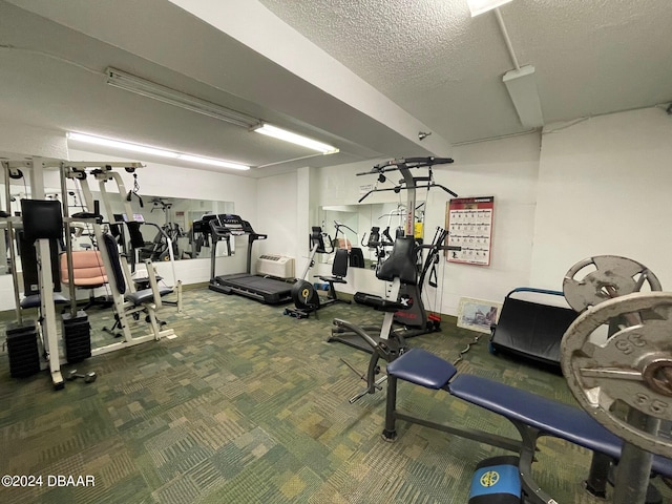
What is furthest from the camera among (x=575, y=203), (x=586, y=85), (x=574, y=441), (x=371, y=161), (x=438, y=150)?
(x=371, y=161)

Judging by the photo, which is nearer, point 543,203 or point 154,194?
point 543,203

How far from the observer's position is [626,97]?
97.4 inches

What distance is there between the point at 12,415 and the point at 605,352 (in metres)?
3.66

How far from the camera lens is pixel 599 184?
293cm

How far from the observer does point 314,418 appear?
2082 mm

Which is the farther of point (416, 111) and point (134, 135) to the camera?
point (134, 135)

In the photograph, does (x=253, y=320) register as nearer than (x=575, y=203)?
No

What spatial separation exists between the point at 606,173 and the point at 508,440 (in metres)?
3.05

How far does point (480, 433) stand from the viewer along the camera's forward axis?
64.9 inches

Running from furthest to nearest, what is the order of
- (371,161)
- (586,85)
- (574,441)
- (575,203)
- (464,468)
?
(371,161)
(575,203)
(586,85)
(464,468)
(574,441)

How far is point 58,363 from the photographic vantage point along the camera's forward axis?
2506 millimetres

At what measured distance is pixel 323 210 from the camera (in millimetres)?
5941

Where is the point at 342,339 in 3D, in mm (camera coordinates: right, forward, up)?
(87, 3379, -1120)

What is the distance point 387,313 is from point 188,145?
12.8 ft

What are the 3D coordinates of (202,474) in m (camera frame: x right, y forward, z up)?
(-0.82, 1.62, -1.36)

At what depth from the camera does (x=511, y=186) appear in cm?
355

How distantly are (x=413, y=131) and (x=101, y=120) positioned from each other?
12.0ft

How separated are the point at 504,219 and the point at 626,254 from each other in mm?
1216

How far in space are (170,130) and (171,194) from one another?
8.48 ft

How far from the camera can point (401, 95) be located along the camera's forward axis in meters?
2.52

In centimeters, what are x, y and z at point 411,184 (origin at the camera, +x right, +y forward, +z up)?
(99, 347, 89)

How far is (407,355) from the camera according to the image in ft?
6.50
